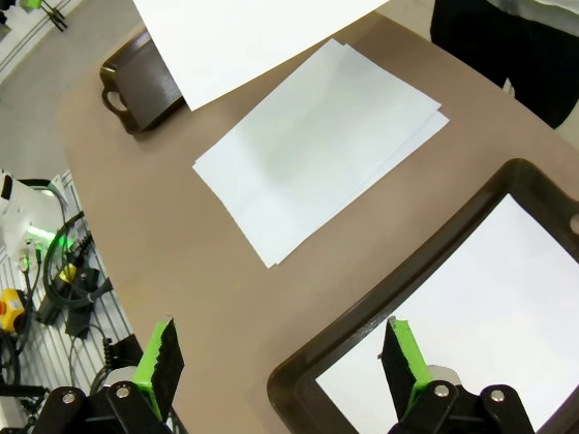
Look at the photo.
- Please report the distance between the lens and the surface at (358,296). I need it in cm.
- That's 39.5 centimeters.
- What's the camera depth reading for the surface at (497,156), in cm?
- I'd say 40.0 centimeters.
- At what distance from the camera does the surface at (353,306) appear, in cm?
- Looks like 37.1 centimeters.
